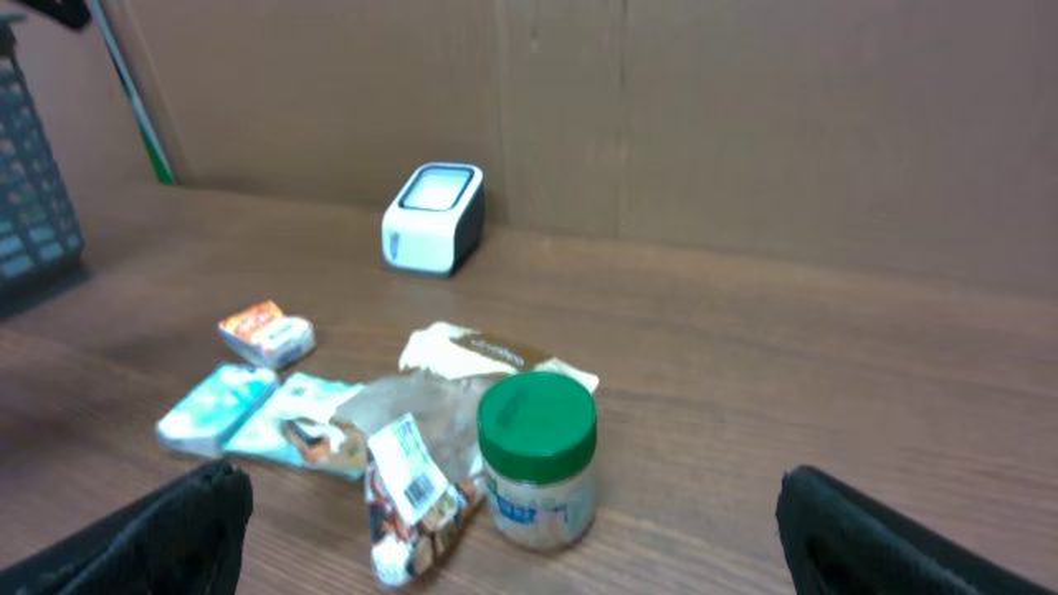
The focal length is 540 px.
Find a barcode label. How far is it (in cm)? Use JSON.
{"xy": [414, 478], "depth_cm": 30.0}
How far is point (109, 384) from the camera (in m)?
0.47
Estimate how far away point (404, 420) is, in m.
0.32
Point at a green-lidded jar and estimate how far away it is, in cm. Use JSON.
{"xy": [538, 405], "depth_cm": 29.5}
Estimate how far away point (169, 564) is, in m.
0.07
